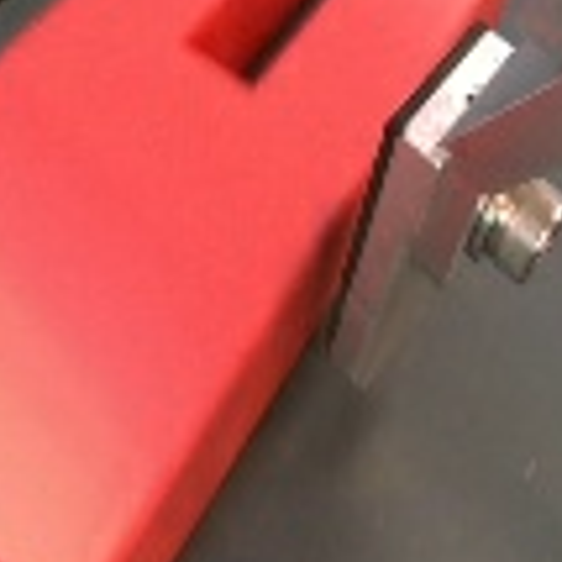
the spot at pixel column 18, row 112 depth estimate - 0.134 metres.
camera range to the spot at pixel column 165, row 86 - 0.142 metres.
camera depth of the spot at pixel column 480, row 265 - 0.167 metres.
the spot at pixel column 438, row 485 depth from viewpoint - 0.140 metres.
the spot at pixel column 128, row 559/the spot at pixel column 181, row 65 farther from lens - The spot at pixel column 181, row 65.
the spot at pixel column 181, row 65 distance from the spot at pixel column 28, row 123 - 0.029 metres.
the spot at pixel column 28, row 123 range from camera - 0.133 metres.
